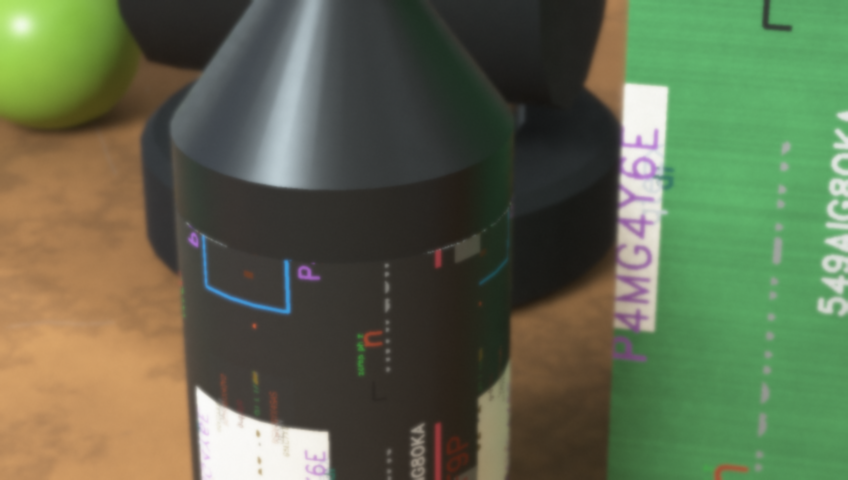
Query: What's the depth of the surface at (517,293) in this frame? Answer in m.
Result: I'd say 0.530 meters.
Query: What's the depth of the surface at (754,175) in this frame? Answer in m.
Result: I'd say 0.395 meters.
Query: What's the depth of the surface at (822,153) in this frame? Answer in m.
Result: I'd say 0.389 meters.
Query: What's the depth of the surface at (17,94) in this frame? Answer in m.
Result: I'd say 0.631 meters.
